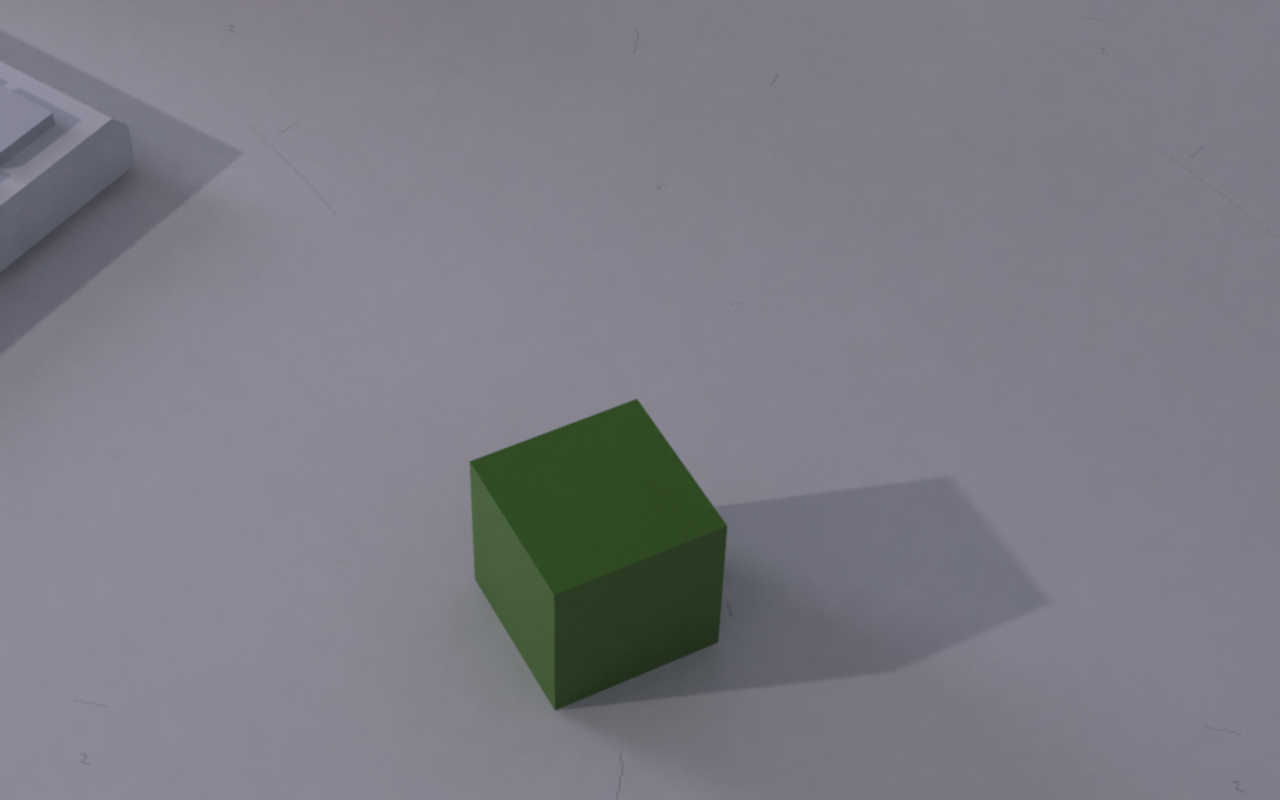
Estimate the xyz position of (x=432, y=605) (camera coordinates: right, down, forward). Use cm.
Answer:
(-3.4, 3.4, 40.1)

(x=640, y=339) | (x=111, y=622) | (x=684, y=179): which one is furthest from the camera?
(x=684, y=179)

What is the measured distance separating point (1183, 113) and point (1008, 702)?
15.5 centimetres

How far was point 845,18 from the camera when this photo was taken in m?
0.508

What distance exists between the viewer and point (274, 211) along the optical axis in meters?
0.464

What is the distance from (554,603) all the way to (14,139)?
156mm

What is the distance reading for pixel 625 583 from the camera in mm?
372

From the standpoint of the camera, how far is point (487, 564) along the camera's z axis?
1.293 feet

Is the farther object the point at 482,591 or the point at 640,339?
the point at 640,339

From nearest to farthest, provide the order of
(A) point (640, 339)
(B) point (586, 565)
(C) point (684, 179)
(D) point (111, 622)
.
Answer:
1. (B) point (586, 565)
2. (D) point (111, 622)
3. (A) point (640, 339)
4. (C) point (684, 179)

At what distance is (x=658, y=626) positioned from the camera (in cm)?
38.5

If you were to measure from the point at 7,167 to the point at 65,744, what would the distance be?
12.3cm

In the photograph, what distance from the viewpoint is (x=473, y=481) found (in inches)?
15.14

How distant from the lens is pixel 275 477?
1.374ft

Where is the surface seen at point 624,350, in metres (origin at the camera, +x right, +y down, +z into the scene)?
(-0.003, -0.009, 0.441)

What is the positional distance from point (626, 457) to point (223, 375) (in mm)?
90

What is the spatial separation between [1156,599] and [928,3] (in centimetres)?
16.1

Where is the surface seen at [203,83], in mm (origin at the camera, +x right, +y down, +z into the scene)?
(-88, -64, 489)

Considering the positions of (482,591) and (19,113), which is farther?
(19,113)

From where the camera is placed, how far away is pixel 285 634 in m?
0.396

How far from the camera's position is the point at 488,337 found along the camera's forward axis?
1.453ft

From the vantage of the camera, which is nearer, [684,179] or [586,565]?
[586,565]

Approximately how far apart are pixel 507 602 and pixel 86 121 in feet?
0.453
